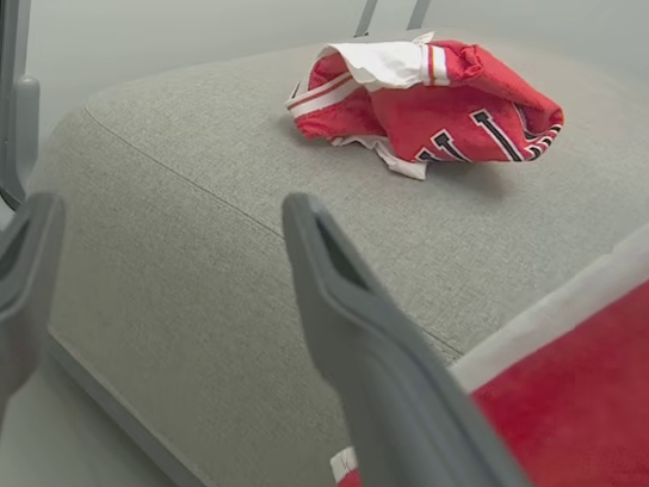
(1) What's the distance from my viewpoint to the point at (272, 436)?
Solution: Approximately 41.0 centimeters.
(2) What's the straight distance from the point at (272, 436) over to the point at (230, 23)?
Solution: Approximately 82.8 centimeters.
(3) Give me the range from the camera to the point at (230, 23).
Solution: Approximately 102.9 centimeters.
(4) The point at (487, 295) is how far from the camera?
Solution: Approximately 38.1 centimeters.
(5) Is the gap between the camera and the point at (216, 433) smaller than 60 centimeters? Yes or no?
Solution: Yes.
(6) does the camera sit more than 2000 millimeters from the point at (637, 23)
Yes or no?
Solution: No.
